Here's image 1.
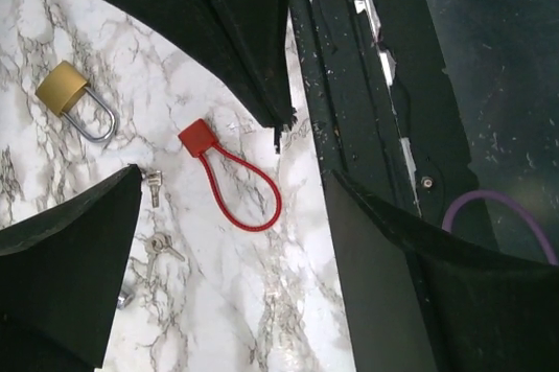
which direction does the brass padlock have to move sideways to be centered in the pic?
right
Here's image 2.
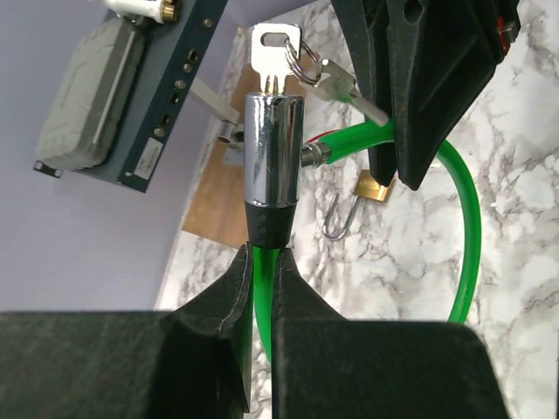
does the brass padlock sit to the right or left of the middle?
right
